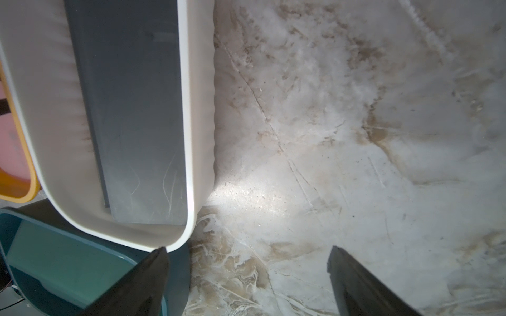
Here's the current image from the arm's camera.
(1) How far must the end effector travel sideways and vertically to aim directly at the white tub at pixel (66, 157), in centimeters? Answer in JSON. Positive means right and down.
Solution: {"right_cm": -18.7, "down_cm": -0.8}
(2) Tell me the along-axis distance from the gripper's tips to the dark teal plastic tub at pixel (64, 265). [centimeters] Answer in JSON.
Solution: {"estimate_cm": 6.5}
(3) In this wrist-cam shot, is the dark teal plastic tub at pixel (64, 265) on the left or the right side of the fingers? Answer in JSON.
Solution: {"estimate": "left"}
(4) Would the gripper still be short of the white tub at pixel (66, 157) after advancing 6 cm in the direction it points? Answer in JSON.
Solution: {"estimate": true}
